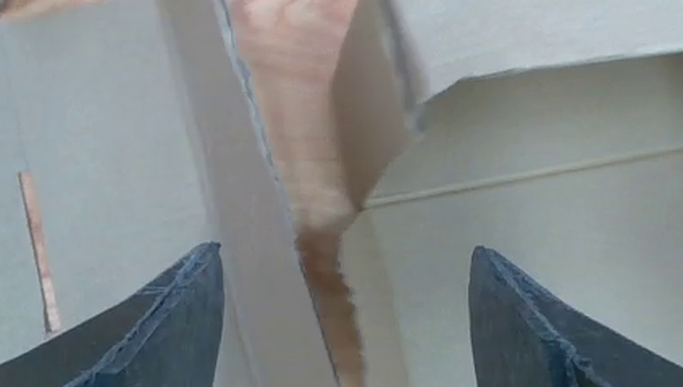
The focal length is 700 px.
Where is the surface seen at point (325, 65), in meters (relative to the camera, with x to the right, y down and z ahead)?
(-0.007, -0.052, 0.283)

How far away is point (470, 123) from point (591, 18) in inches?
3.82

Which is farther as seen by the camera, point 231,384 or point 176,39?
point 176,39

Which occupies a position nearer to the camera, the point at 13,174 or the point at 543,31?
the point at 543,31

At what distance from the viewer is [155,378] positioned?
9.7cm

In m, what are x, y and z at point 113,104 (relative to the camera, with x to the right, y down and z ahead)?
(-0.087, -0.034, 0.267)

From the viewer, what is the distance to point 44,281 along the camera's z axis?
25.0 centimetres

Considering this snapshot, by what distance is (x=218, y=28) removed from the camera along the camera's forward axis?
25.7 centimetres

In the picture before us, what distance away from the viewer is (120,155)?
26.3 centimetres

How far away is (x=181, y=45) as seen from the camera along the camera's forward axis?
0.905 feet

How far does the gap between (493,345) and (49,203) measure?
18.9 centimetres

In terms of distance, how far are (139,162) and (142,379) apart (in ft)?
0.602

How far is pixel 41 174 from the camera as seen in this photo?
25.8 cm

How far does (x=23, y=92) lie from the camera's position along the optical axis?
263 millimetres

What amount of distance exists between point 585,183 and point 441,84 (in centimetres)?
13.4

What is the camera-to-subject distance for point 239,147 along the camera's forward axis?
0.253 m

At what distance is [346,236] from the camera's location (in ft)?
0.883

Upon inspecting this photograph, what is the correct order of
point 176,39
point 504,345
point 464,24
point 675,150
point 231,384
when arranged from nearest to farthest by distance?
point 504,345 → point 464,24 → point 231,384 → point 176,39 → point 675,150

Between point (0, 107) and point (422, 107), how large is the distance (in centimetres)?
16.8

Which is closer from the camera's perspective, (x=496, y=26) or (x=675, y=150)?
(x=496, y=26)

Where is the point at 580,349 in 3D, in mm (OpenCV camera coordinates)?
(32, 21, 94)

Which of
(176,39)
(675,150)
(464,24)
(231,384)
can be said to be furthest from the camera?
(675,150)

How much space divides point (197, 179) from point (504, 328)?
0.562 feet
